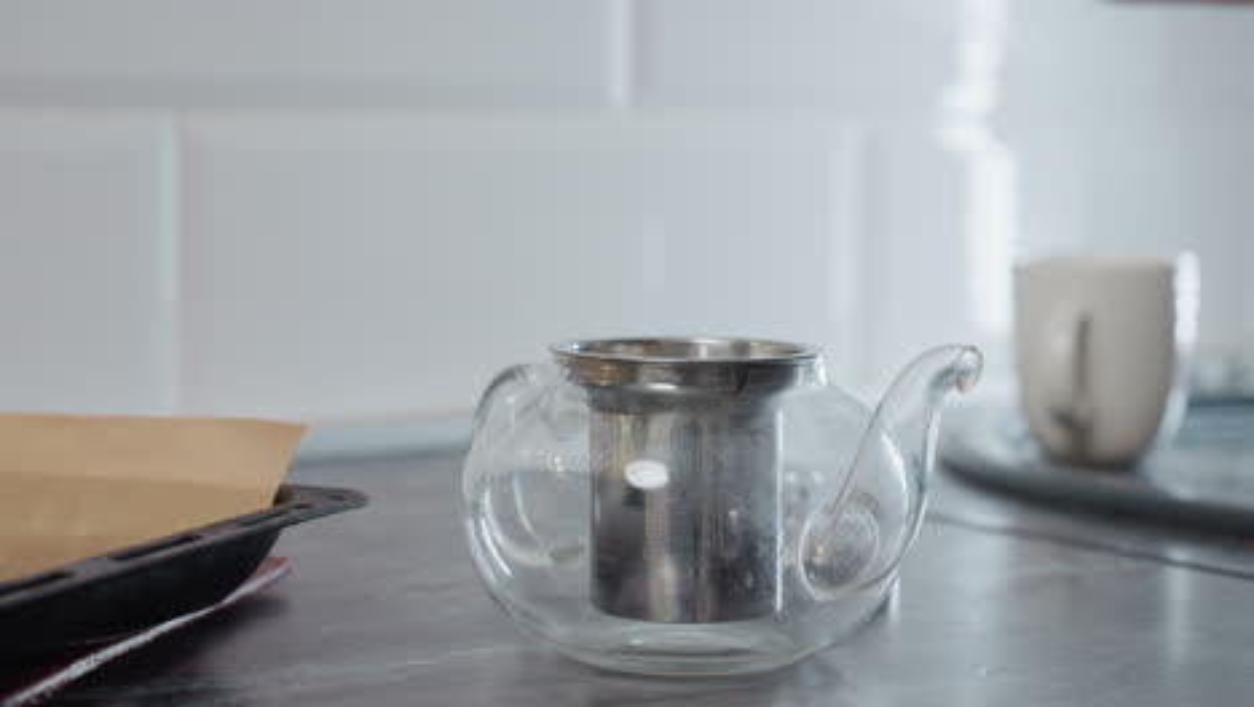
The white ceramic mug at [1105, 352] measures 8.1 centimetres across.
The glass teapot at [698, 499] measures 15.4 centimetres across.
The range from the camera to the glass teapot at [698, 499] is 70.1 centimetres.
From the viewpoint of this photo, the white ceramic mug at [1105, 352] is 100.8 centimetres away.
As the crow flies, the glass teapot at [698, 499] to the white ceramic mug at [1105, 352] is 37.1 centimetres.
